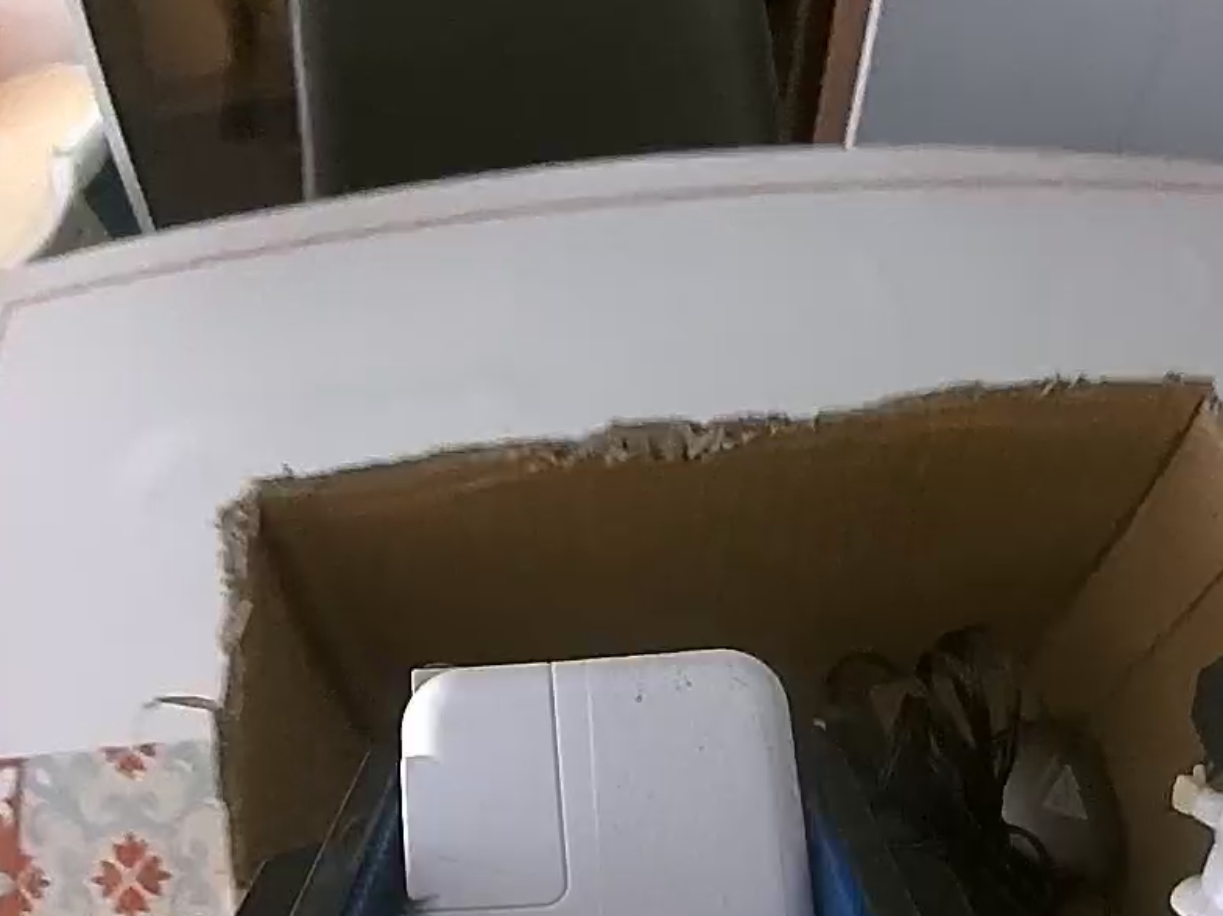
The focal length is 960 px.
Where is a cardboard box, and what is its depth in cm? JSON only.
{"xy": [1120, 533], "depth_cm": 24.9}
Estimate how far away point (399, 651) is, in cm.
22.9
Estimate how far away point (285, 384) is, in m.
0.402
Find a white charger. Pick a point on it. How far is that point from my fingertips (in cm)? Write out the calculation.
Where the fingertips would meet: pixel (602, 777), depth ≈ 13.1 cm
White charger: pixel (609, 885), depth ≈ 9.2 cm
Ahead = object depth - fingertip depth = 9.2 - 13.1 = -3.9 cm
Right of the fingertips ≈ 0.1 cm
Down from the fingertips ≈ 0.1 cm
Total distance = √(ahead² + right² + down²) = √((-3.9)² + 0.1² + 0.1²) = 3.9 cm
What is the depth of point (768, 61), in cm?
75.3
